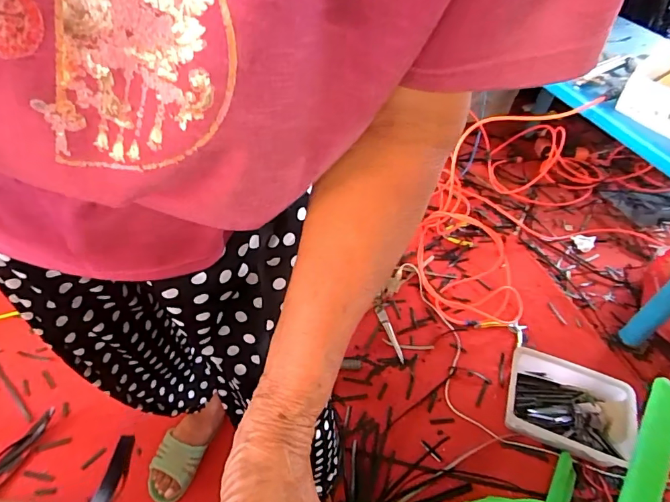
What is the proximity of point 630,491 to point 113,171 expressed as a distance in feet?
2.439

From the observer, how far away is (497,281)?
1.360 metres

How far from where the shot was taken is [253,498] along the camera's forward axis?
217 mm

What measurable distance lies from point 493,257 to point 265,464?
1257 mm

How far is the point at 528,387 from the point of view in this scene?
1114mm

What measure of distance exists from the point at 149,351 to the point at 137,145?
0.500 m

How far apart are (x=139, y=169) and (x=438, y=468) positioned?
97.0 centimetres

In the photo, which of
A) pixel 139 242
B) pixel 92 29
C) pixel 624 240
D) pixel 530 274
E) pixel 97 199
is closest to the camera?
pixel 92 29

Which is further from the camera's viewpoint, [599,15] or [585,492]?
[585,492]

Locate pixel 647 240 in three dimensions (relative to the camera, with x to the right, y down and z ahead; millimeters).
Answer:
(1056, -28, 1558)

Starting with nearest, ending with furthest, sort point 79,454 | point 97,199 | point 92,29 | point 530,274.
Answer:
1. point 92,29
2. point 97,199
3. point 79,454
4. point 530,274

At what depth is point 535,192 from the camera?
178.6 cm

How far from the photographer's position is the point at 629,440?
0.983 meters

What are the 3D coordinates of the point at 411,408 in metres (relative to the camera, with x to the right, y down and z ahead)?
(0.178, 0.377, 1.045)

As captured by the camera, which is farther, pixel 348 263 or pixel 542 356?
pixel 542 356

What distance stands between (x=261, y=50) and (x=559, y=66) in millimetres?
155

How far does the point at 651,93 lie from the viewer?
3.588 feet

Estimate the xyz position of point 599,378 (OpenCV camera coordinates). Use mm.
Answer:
(634, 310, 1082)

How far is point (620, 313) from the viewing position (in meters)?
1.360

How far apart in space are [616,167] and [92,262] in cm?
214.7

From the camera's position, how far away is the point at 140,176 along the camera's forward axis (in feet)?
0.631

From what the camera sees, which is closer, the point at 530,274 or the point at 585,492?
the point at 585,492

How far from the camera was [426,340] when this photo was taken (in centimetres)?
118.6
